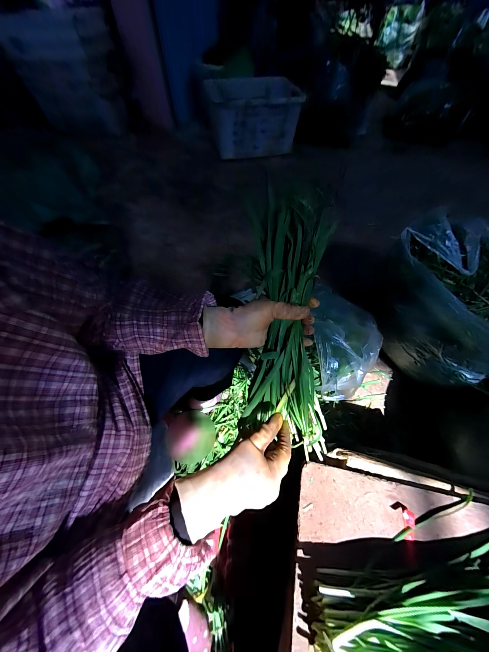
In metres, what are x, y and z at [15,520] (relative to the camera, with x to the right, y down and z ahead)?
(-0.200, 0.170, 0.189)

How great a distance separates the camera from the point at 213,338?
1.066 ft

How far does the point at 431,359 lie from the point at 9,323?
89.6cm

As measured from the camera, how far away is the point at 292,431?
383mm

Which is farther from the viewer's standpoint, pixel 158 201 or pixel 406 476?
pixel 158 201

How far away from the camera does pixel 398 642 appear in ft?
0.761

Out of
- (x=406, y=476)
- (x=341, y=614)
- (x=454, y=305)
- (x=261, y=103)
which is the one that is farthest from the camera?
(x=261, y=103)

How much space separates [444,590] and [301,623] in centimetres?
18.3

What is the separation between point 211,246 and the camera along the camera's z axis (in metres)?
1.224

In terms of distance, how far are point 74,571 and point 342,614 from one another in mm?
307

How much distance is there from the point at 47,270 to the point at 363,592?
1.753 feet

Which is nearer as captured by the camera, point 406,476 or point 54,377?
point 54,377

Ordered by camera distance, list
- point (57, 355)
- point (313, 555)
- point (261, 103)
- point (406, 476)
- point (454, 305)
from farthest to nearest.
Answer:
point (261, 103), point (454, 305), point (406, 476), point (313, 555), point (57, 355)

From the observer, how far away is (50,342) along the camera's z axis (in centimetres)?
20.8

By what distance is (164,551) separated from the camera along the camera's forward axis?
0.225 m

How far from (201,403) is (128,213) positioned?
47.52 inches

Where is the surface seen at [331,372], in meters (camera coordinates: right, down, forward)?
(0.258, 0.138, 0.641)

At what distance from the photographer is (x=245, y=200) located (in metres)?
1.278

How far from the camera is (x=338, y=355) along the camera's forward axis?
25.52 inches

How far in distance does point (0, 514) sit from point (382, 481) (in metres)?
0.483

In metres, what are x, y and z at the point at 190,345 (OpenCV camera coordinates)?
(-0.080, 0.029, 0.322)

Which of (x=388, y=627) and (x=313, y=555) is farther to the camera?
(x=313, y=555)

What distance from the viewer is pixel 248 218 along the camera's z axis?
1.312 meters
